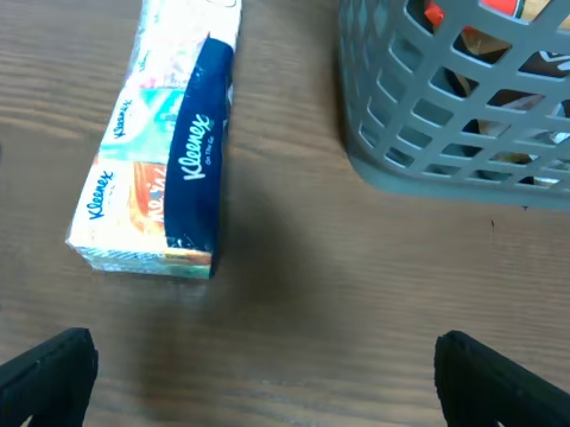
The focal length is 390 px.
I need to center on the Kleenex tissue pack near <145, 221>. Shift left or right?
left

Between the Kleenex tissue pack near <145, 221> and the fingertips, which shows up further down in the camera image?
the fingertips

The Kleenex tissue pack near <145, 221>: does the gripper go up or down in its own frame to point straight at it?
down

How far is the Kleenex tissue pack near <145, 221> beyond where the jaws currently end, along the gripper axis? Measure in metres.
0.109

